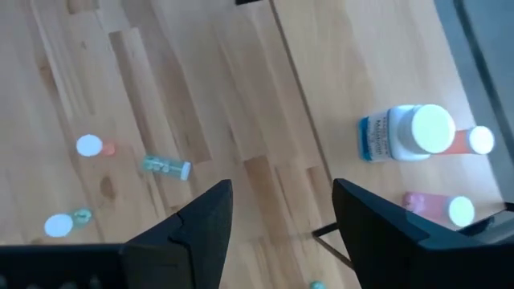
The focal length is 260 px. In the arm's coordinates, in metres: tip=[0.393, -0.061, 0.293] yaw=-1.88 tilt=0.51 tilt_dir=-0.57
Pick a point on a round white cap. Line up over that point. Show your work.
Round white cap: at (59, 221)
Spot straight below the gripper: (243, 182)
Gap right in the picture ≈ -0.220 m
Gap up in the picture ≈ -0.046 m
Picture right, in the arm's axes = (cos(yaw), sin(yaw)) = (cos(-1.88), sin(-1.88)) = (-0.304, -0.953)
Picture up, in the arm's axes = (-sin(yaw), cos(yaw)) = (0.953, -0.304)
Move = gap right × picture right + gap up × picture up = -0.220 × (-0.304, -0.953) + (-0.046) × (0.953, -0.304) = (0.023, 0.224) m
New position = tip + move = (0.393, -0.061) + (0.023, 0.224) = (0.416, 0.163) m
Distance to move = √(0.023² + 0.224²) = 0.225 m
Lined up already (within 0.02 m)? 0.225 ≥ 0.02, so no
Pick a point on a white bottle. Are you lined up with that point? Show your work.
White bottle: at (405, 133)
Spot straight below the gripper: (243, 182)
Gap right in the picture ≈ 0.116 m
Gap up in the picture ≈ 0.040 m
Picture right, in the arm's axes = (cos(yaw), sin(yaw)) = (cos(-1.88), sin(-1.88)) = (-0.304, -0.953)
Picture up, in the arm's axes = (-sin(yaw), cos(yaw)) = (0.953, -0.304)
Move = gap right × picture right + gap up × picture up = 0.116 × (-0.304, -0.953) + 0.040 × (0.953, -0.304) = (0.003, -0.123) m
New position = tip + move = (0.393, -0.061) + (0.003, -0.123) = (0.396, -0.184) m
Distance to move = √(0.003² + (-0.123)²) = 0.123 m
Lined up (within 0.02 m)? 0.123 ≥ 0.02, so no
